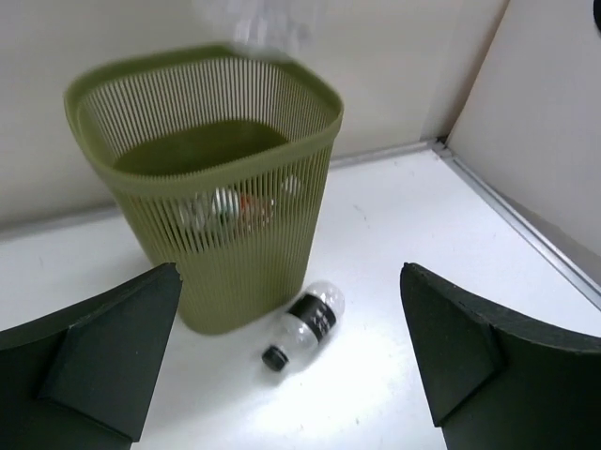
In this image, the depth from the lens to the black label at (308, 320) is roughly 18.4 inches.
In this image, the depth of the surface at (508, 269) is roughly 24.5 inches.
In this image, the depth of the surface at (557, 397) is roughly 2.4 inches.
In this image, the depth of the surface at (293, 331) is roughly 18.4 inches.
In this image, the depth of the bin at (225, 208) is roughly 13.2 inches.
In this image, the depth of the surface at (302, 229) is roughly 17.1 inches.
